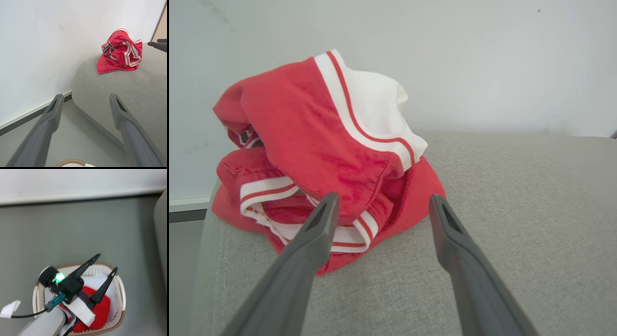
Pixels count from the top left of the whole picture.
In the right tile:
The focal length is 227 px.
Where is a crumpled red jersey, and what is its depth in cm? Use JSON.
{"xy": [321, 153], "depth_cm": 12.9}
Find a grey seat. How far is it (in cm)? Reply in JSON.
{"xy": [531, 223], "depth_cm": 23.0}
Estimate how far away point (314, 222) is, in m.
0.088
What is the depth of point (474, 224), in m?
0.215
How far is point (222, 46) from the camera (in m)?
0.304
